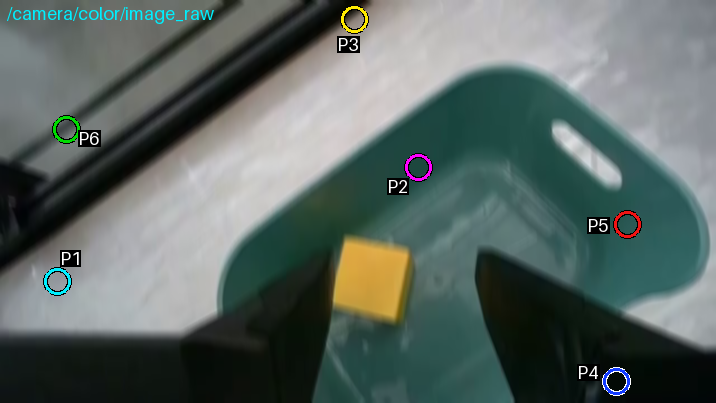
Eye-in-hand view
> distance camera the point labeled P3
24.9 centimetres
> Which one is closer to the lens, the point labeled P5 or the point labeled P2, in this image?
the point labeled P5
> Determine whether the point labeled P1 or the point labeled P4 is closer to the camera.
the point labeled P4
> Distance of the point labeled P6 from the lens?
141.2 centimetres
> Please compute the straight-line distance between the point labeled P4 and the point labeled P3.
25.3 centimetres
